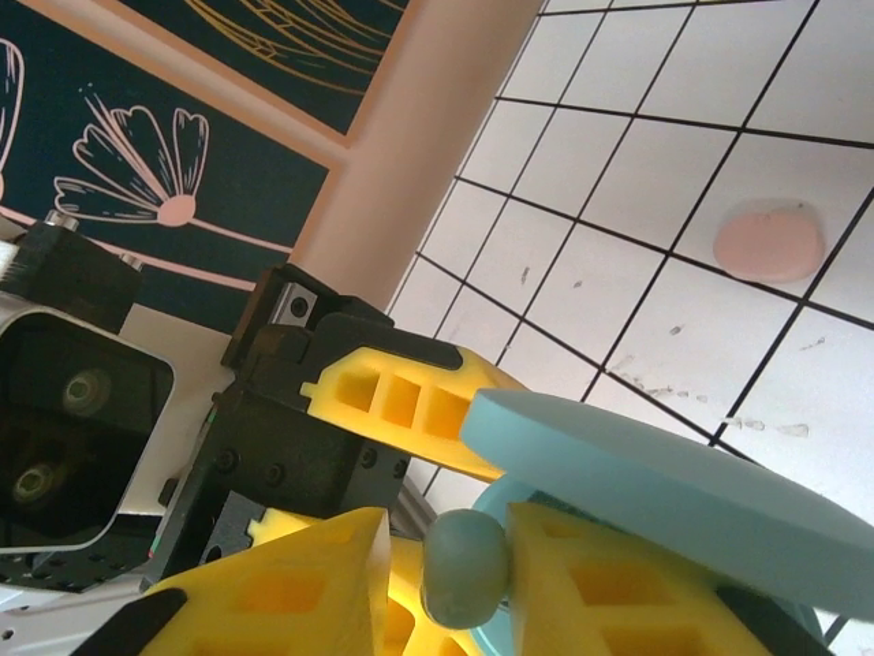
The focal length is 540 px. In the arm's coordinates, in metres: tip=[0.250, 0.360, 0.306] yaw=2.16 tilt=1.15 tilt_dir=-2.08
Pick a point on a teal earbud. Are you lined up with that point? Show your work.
Teal earbud: pixel (464, 567)
Spot straight below the gripper: (868, 581)
Gap right in the picture ~ 0.010 m, ignoring height (the point only appears left of the landing spot because of the viewpoint)
Gap up in the picture ~ -0.007 m, ignoring height (the point only appears above the landing spot because of the viewpoint)
Picture right, in the arm's axes = (cos(yaw), sin(yaw)) = (cos(2.16), sin(2.16)) = (-0.556, 0.831)
Picture up, in the arm's axes = (-sin(yaw), cos(yaw)) = (-0.831, -0.556)
Move = gap right * picture right + gap up * picture up = 0.010 * (-0.556, 0.831) + (-0.007) * (-0.831, -0.556) = (0.000, 0.012) m
Target = tip + move = (0.250, 0.360) + (0.000, 0.012) = (0.250, 0.372) m
Length of the move = sqrt(0.000**2 + 0.012**2) = 0.012 m
Lined up (within 0.02 m)? 0.012 < 0.02, so yes
